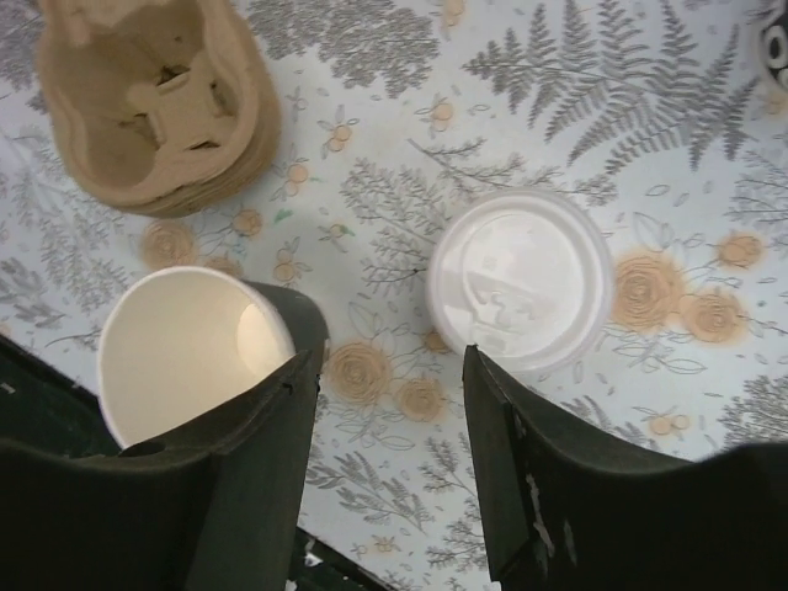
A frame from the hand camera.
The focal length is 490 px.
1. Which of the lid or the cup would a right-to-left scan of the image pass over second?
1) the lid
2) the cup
2
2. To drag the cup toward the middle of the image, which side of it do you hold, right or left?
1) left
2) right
2
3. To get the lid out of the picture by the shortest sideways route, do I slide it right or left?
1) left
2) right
2
